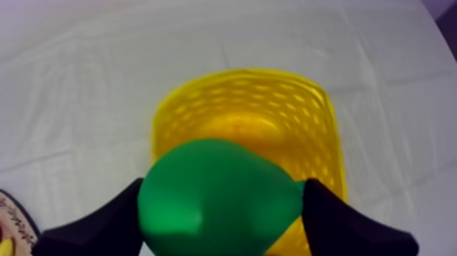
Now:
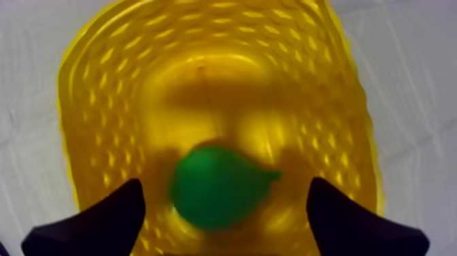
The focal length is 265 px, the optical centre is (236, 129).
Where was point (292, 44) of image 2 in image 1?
[302, 118]
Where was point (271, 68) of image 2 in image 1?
[287, 132]
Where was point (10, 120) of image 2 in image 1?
[76, 136]
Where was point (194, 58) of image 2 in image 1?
[233, 118]
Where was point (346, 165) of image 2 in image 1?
hidden
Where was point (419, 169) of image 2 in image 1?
[392, 216]
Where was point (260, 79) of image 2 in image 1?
[278, 139]
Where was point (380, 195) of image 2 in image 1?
hidden
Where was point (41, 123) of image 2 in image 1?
[106, 144]
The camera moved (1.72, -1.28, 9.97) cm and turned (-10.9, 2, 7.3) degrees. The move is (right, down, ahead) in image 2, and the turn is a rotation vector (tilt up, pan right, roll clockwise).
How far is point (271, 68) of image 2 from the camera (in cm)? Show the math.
Same point in image 1: (287, 132)
Lens distortion: small
With the camera's turn undone = (287, 132) rotated by (10.9, -2, -7.3) degrees = (275, 75)
Shift in y = 75 - 68 = 7 px, too small to triangulate
Estimated depth ~ 23.8 cm
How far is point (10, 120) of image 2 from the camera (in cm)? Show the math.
Same point in image 1: (76, 136)
Lens distortion: too large to triangulate
Estimated depth ~ 22.0 cm
